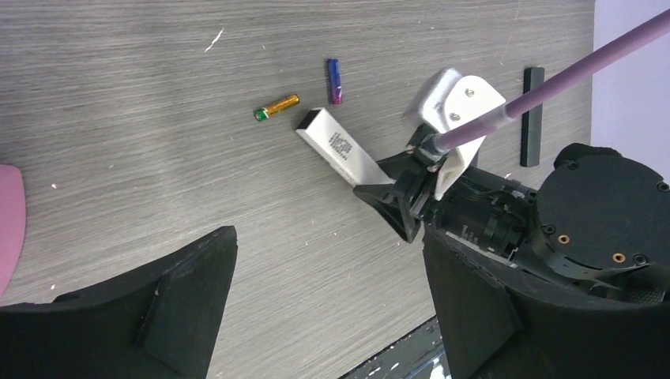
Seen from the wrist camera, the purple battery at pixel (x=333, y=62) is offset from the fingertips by 0.3 cm to the right.
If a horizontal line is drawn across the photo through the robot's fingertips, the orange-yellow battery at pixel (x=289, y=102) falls above it.
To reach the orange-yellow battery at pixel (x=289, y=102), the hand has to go left.
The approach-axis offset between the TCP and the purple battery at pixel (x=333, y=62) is 22.7 cm.
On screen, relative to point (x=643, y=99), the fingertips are lower.
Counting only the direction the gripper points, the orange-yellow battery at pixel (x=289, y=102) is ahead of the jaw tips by 17.9 cm.
